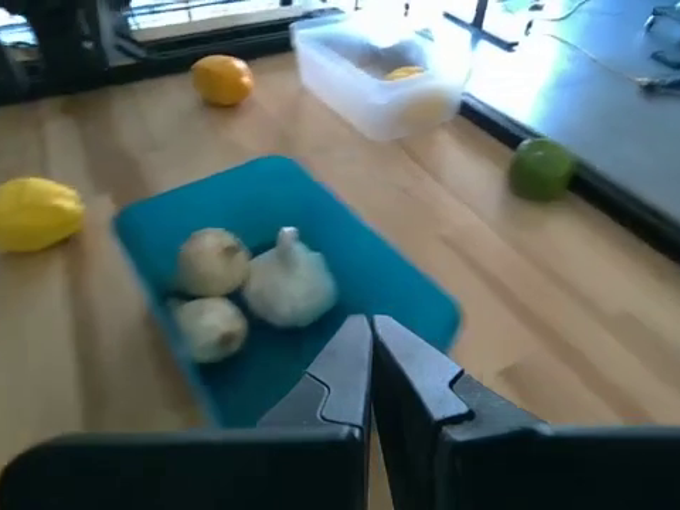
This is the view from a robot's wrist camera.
<question>Find the depth of point 573,381. Report lengths in centimeters. Digits only.</question>
<answer>27.3</answer>
<question>Is point 594,342 or is point 605,70 the farther one from the camera?</question>
<answer>point 605,70</answer>
<question>Depth of point 21,257 from the viewer, in centimeters? Digits only.</question>
<answer>33.6</answer>
<question>Is it point 650,116 or point 353,118 that's farther from the camera?</question>
<answer>point 650,116</answer>
<question>Compute the depth of point 553,31 in camera coordinates. Report lengths in centimeters. Digits only.</question>
<answer>311.3</answer>
